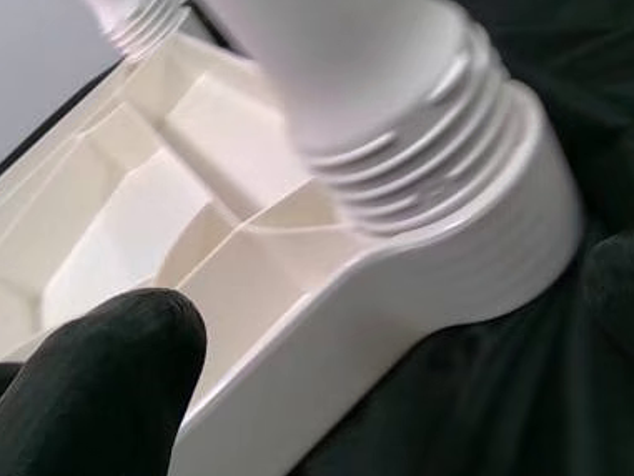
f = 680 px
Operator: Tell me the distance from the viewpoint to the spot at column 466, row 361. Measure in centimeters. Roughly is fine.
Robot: 18 cm
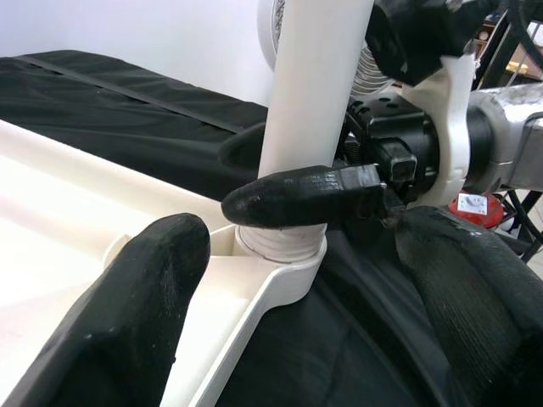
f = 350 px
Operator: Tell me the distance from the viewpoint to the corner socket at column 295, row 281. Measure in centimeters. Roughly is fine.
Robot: 20 cm
